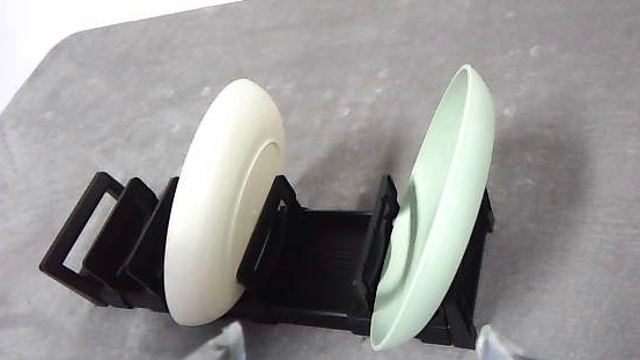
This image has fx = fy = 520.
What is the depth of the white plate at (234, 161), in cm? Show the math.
True size ~ 18.0 cm
Edges: (182, 323), (258, 86)
Size in pixels = sqrt((258 - 182)**2 + (323 - 86)**2) = 249 px
Depth = focal length * true size / size in pixels = 520 * 18.0 / 249 = 37.6 cm
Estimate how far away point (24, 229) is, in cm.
67.0
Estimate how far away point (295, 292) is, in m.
0.472
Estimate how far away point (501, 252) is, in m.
0.428
